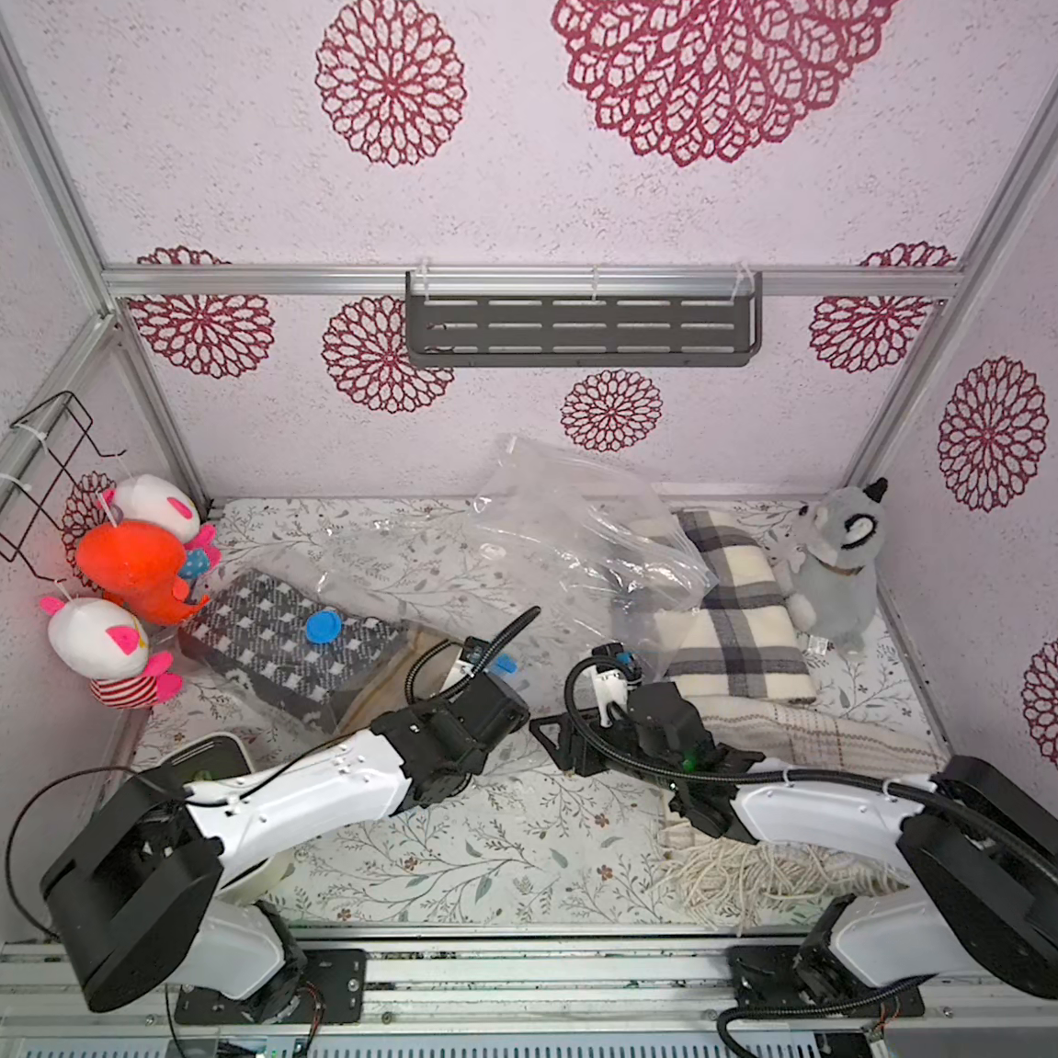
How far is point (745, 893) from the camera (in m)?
0.801
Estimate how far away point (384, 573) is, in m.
1.135
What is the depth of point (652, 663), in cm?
94.7
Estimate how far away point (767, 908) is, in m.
0.811
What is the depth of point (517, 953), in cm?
78.6
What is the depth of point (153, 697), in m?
0.913
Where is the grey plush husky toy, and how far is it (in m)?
(820, 587), 0.987 m
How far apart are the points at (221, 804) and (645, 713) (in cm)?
39.8
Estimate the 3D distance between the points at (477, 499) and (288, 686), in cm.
38.8
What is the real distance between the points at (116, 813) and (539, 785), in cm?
56.3
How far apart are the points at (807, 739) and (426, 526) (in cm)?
66.8
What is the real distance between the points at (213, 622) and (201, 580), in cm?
17.3
